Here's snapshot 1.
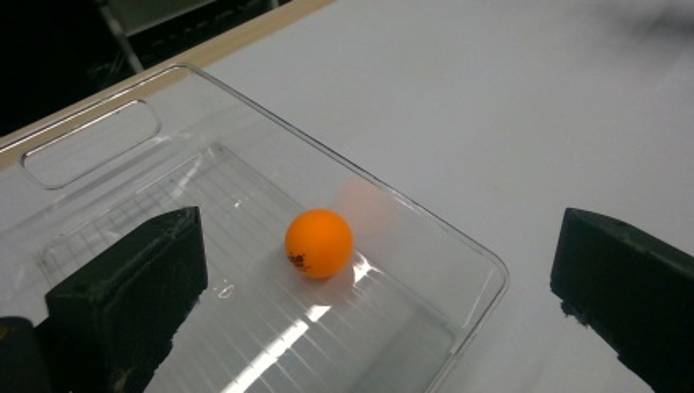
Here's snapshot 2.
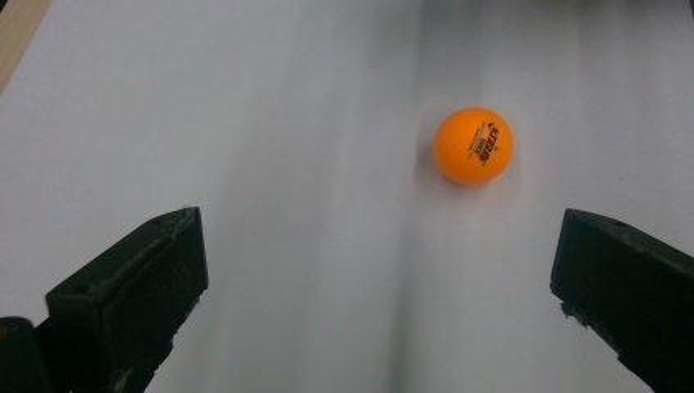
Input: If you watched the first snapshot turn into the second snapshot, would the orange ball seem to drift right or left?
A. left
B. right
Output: B.
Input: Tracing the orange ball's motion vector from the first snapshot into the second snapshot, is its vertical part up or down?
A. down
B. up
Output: B.
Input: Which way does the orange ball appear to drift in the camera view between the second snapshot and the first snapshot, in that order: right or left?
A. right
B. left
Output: B.
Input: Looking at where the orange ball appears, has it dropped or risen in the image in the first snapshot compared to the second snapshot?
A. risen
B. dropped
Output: B.
